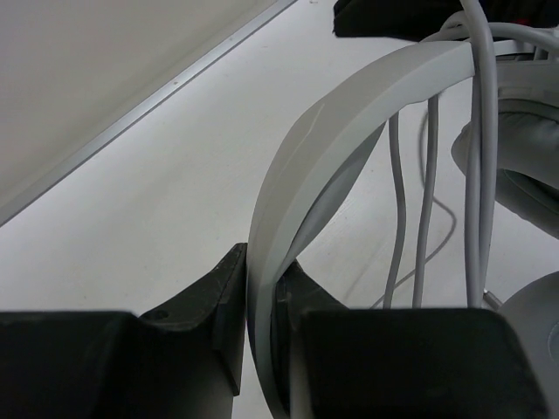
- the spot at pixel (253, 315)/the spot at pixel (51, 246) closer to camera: The spot at pixel (253, 315).
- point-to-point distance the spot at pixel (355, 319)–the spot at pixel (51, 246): 22.8 inches.
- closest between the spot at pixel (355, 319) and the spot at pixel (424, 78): The spot at pixel (355, 319).
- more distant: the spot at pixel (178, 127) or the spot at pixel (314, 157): The spot at pixel (178, 127).
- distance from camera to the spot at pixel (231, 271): 4.3 inches.
